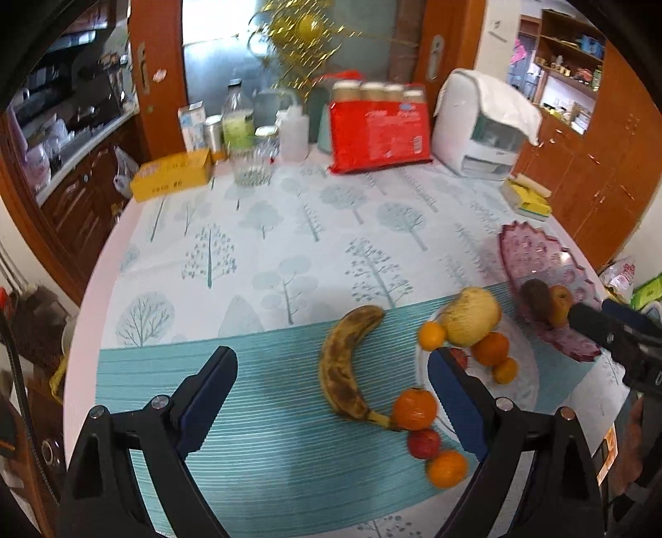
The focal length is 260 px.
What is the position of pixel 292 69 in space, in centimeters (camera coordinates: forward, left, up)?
(46.6, 9.2, 52.4)

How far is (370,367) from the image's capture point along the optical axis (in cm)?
26.7

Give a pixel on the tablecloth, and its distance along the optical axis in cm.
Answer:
[265, 248], 36.3 cm

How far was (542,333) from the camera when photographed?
22.7 centimetres

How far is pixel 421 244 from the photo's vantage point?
1.297 feet

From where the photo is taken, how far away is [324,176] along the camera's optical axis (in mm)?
505

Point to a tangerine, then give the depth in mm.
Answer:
(414, 408), 206 mm

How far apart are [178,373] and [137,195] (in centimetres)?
42.4

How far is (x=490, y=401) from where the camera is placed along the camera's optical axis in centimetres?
6.8

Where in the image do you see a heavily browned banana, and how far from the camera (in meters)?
(348, 364), 0.241 meters

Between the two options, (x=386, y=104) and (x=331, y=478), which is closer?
(x=331, y=478)

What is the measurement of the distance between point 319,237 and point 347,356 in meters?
0.201

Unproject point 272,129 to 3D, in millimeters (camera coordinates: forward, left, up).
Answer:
(511, 135, 355)

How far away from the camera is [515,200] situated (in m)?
0.505

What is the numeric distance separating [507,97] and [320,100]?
490mm

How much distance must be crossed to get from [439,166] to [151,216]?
0.714m

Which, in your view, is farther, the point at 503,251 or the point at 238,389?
the point at 503,251

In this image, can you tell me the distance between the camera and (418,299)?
1.074ft

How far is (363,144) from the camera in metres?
0.469

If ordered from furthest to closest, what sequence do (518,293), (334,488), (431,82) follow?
1. (431,82)
2. (518,293)
3. (334,488)
